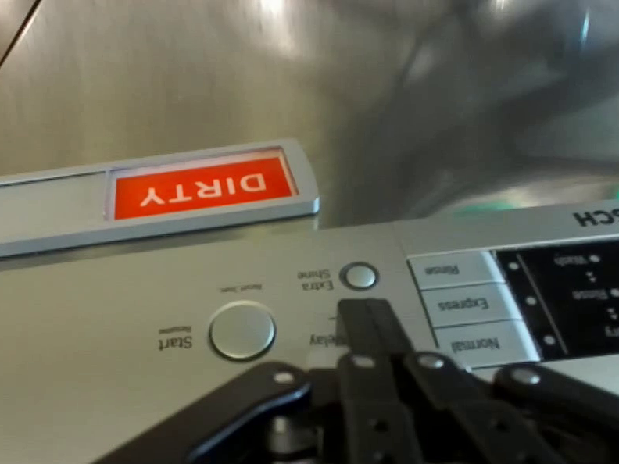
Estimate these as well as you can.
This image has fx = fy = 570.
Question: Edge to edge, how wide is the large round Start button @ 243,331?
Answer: Something like 2.2 cm.

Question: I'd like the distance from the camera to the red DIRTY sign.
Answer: I'd estimate 24.9 cm.

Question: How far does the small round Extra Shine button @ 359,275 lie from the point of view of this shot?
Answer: That's 19.6 cm.

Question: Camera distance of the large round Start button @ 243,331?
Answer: Roughly 18.3 cm.

